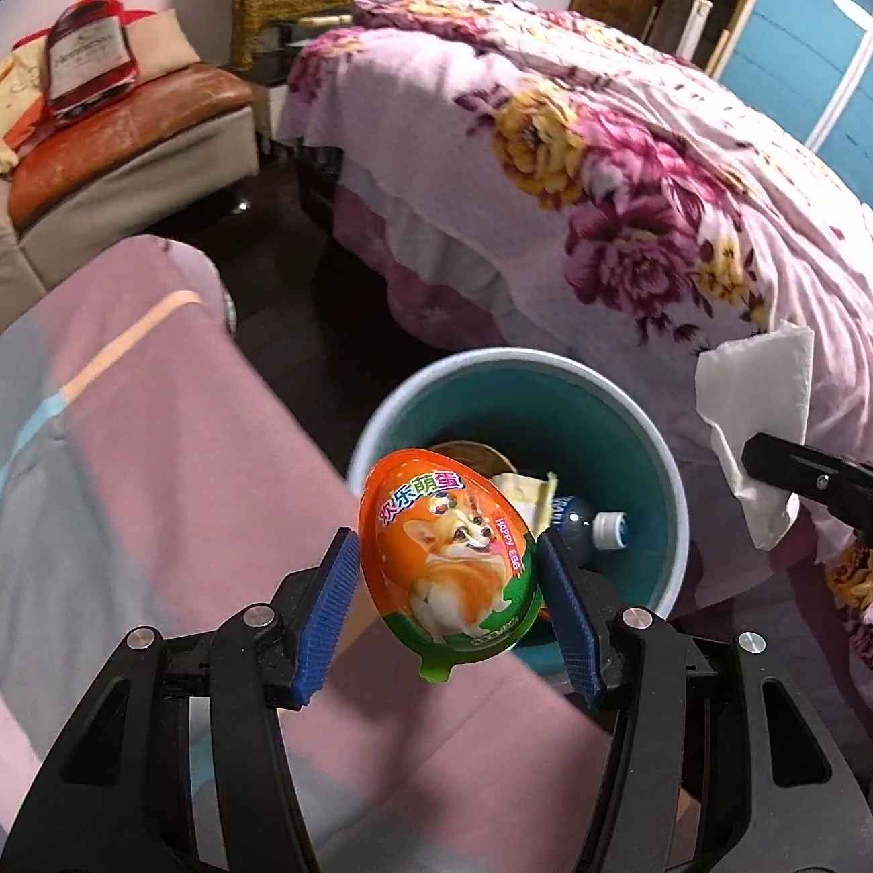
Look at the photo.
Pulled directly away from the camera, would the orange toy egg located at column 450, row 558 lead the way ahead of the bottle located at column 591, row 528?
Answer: No
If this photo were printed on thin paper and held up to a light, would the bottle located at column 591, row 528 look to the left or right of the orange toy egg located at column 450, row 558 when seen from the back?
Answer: Left
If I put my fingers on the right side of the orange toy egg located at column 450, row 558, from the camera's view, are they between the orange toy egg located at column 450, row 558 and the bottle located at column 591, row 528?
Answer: Yes
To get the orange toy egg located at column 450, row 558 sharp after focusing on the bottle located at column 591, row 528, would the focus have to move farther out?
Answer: No
